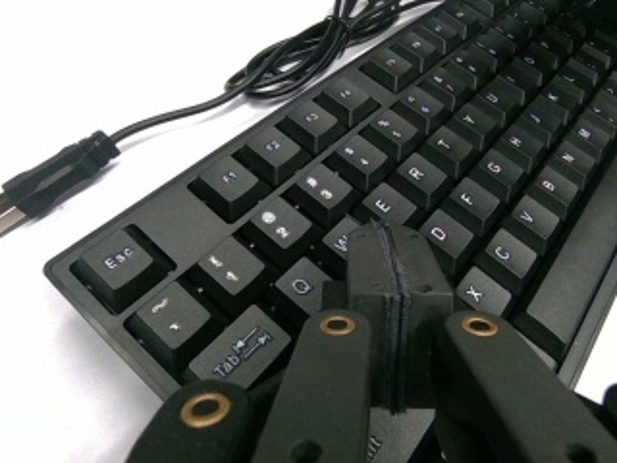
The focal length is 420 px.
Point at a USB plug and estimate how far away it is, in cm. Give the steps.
Pixel: (43, 186)
Opposite edges: (35, 169), (55, 204)
Apparent size = sqrt((55 - 35)**2 + (204 - 169)**2) = 40 px
Physical size ~ 1.2 cm
Depth = focal length * physical size / apparent size = 420 * 1.2 / 40 = 12.6 cm
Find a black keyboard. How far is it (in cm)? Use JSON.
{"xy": [490, 136], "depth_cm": 16.0}
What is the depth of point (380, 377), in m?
0.078
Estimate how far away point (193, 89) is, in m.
0.175
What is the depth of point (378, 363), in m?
0.077
